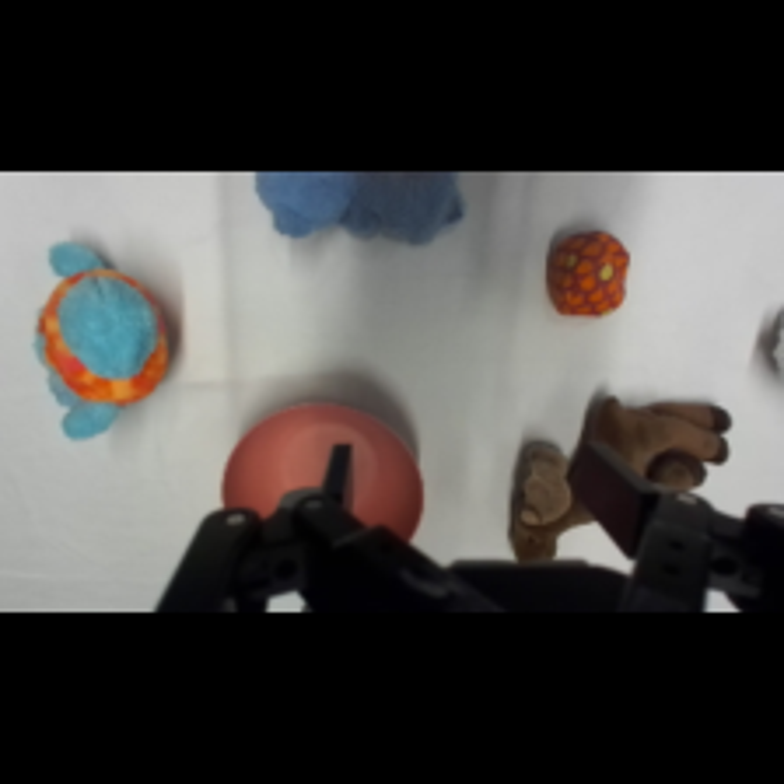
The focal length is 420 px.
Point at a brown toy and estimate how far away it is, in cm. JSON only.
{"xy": [586, 274], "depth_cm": 32.1}
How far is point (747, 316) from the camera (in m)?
0.387
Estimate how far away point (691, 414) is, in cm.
40.0
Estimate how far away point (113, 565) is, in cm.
45.9
